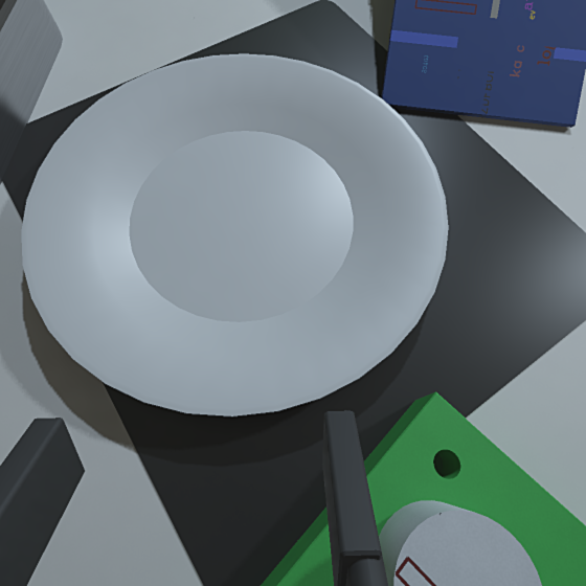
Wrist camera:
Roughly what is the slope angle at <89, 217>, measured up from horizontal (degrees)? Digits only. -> 21
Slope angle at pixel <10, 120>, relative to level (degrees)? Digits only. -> 90
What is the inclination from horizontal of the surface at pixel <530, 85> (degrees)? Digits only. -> 28
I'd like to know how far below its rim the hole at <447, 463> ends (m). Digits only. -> 0.019
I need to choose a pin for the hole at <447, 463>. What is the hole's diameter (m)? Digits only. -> 0.011
